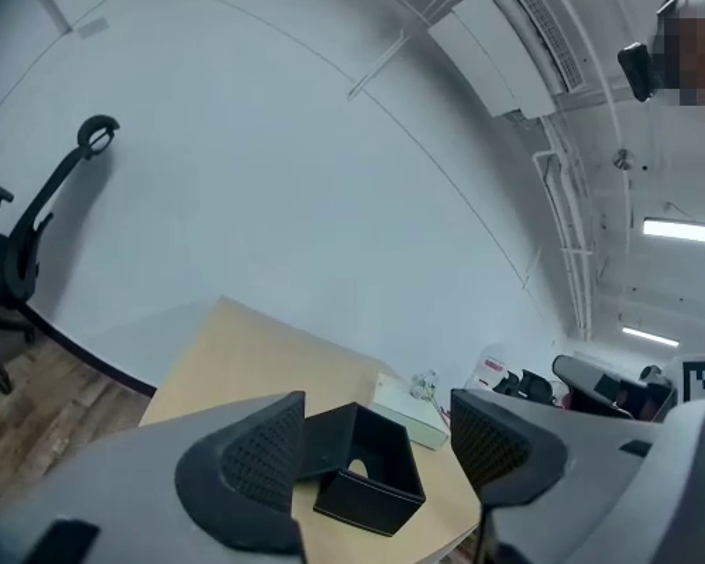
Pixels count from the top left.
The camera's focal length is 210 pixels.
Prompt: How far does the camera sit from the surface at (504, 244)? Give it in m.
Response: roughly 1.716 m

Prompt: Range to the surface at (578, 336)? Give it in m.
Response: roughly 3.073 m

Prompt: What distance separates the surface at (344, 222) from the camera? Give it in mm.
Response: roughly 1109 mm

